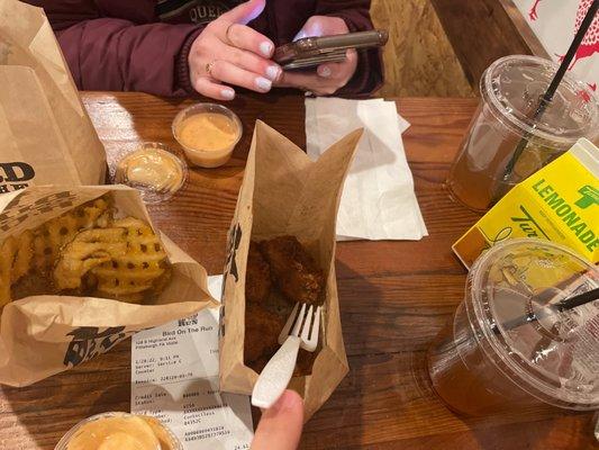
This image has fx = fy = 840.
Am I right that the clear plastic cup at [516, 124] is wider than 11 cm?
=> no
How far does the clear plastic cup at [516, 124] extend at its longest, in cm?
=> 13.5
